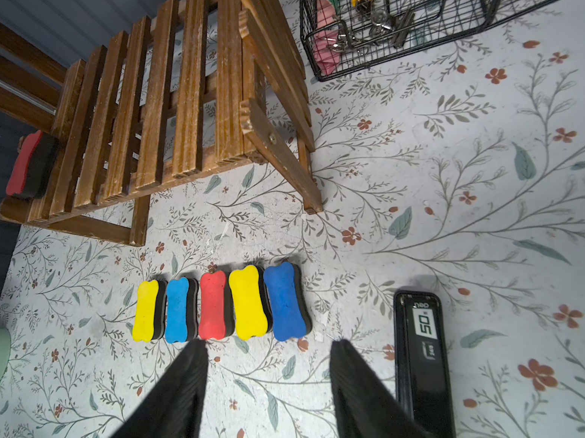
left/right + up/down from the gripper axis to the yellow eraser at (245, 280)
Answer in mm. Left 31 millimetres; down 111 millimetres
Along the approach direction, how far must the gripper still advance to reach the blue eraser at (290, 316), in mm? 120 millimetres
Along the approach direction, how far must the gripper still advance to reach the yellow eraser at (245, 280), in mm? 163 millimetres
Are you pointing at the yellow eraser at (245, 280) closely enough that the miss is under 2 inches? No
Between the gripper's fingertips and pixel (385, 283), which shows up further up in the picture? Pixel (385, 283)
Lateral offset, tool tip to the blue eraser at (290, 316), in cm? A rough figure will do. Right 2 centimetres
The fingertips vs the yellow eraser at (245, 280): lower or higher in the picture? Lower
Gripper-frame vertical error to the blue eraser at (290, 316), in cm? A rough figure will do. Down 12 centimetres
